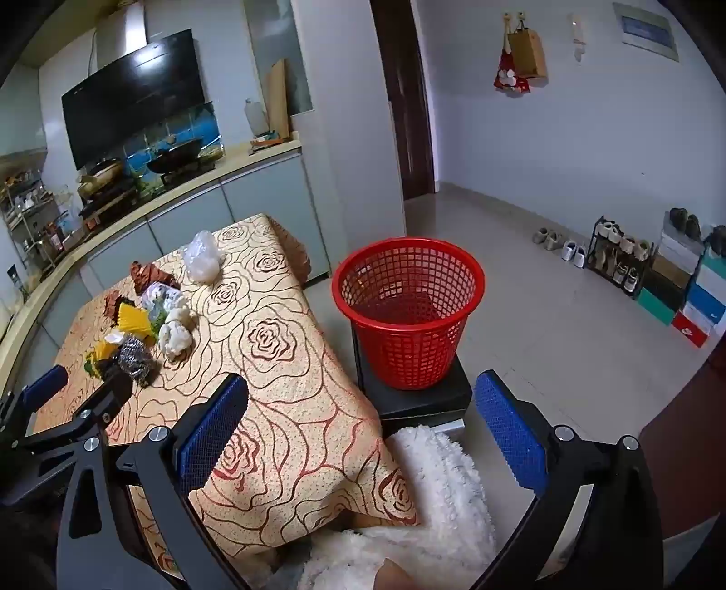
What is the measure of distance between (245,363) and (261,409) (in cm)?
6.6

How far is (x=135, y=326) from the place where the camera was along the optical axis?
30.6cm

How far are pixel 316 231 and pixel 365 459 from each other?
4.206ft

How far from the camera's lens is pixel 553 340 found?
98.0 cm

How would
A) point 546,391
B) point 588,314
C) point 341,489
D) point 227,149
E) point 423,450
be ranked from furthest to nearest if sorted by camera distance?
point 227,149, point 588,314, point 546,391, point 423,450, point 341,489

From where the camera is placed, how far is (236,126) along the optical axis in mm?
1312

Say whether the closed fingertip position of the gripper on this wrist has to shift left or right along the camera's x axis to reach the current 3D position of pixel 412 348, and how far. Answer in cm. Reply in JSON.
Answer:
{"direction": "right", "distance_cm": 6.1}

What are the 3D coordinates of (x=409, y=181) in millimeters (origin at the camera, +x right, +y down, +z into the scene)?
(421, -1008, 2245)

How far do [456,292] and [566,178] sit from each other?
5.404ft

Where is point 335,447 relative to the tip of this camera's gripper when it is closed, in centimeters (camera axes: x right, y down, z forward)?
(-2.2, 8.5, 7.5)

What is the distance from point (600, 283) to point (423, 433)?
1.540 meters

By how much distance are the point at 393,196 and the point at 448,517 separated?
1174 mm

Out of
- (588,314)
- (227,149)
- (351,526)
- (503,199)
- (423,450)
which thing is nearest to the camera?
(351,526)

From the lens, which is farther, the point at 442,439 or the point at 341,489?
the point at 442,439

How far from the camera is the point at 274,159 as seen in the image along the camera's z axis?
1076mm

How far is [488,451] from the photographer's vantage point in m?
0.717

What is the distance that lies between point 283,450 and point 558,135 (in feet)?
6.523

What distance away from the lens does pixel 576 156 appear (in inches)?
45.63

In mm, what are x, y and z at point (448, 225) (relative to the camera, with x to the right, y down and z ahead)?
(612, -507, 1850)

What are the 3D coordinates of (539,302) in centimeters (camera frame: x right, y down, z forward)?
(87.0, 1.9, 116.3)

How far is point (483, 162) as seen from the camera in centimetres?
185.1

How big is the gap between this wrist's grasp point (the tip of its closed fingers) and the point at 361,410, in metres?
0.118

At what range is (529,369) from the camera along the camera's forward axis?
91.5cm

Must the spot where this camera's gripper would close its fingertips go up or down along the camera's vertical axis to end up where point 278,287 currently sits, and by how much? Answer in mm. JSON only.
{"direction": "up", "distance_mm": 51}

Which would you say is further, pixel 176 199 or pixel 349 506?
pixel 176 199

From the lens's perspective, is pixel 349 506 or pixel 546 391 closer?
pixel 349 506

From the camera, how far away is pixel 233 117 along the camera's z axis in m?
1.269
